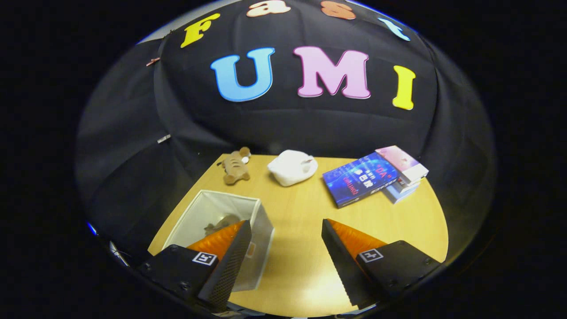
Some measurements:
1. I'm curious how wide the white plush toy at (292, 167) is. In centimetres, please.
Around 16.0 centimetres across.
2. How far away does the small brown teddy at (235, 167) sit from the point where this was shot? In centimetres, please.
62.6 centimetres or so.
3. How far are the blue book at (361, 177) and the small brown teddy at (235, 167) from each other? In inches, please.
20.7 inches or so.
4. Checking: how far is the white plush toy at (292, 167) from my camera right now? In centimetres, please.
Looks like 52.6 centimetres.
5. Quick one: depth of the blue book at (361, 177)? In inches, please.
It's roughly 19.1 inches from the lens.
